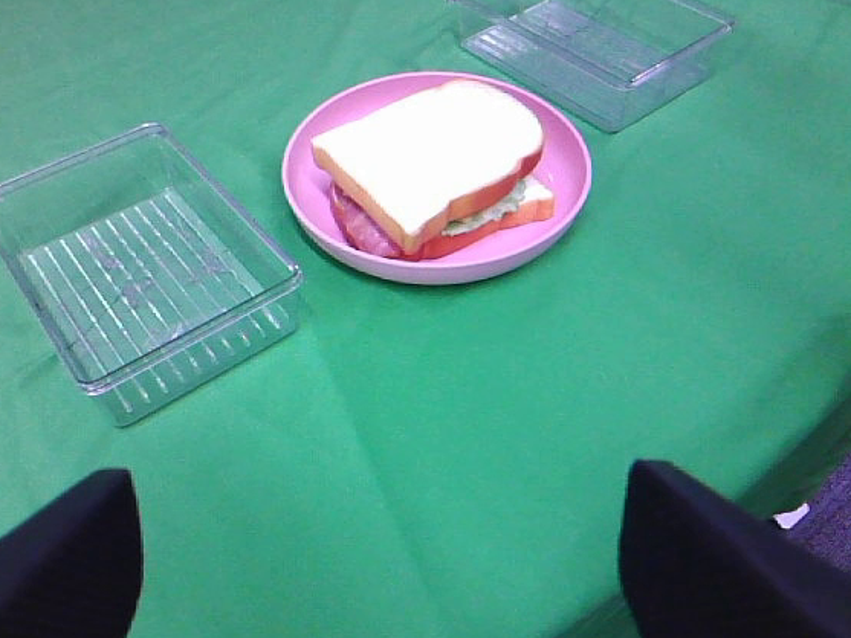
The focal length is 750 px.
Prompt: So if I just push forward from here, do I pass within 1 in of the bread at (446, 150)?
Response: no

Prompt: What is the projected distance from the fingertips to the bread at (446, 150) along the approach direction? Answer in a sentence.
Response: Moving straight along its axis, the tool tip reaches the level of the bread at (446, 150) after 396 mm.

